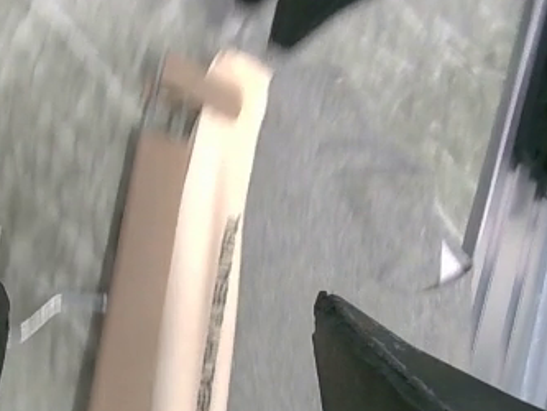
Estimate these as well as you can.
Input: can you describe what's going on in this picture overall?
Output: it's a blurry close-up looking down at a mottled grey-green surface with a long tan and beige object lying on it. dark gripper fingers poke in at the edges, and there's a shiny metallic strip along the right side.
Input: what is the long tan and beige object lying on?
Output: it's lying on a mottled grey-green surface.
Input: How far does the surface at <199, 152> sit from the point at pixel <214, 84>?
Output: My estimate is 1.8 inches.
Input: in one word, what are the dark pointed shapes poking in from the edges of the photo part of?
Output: gripper
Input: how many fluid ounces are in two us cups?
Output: 16 fluid ounces
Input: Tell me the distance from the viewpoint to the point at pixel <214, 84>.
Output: Approximately 15.0 inches.
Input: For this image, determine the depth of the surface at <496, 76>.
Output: 20.1 inches.
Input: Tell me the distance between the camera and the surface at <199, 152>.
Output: Somewhere near 14.3 inches.
